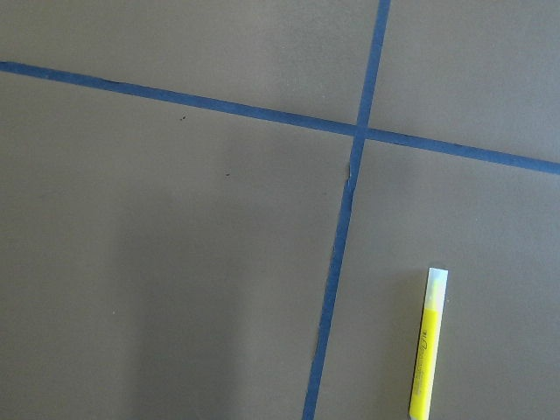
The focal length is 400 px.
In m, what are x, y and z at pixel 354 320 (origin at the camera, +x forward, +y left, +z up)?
(0.357, -0.065, -0.099)

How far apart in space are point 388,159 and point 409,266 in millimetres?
97

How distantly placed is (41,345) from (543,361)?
1.454 ft

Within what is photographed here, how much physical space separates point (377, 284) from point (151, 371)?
212 mm

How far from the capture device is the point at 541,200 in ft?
1.191

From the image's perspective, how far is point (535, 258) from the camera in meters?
0.361

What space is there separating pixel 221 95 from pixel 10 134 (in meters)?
0.194

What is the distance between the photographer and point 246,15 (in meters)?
0.370

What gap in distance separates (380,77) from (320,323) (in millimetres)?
227

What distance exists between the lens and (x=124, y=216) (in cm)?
36.0

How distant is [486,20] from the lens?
370 millimetres

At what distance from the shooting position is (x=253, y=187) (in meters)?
0.362

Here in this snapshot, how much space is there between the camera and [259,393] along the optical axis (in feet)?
1.160

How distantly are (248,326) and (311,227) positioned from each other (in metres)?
0.103

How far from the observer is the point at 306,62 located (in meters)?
0.368

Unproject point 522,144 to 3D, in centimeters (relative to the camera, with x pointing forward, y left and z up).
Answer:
(36.5, -21.9, 5.8)

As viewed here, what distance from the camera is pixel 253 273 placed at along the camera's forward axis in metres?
0.359

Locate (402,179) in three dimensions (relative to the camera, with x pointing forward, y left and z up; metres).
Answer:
(0.363, -0.109, 0.026)
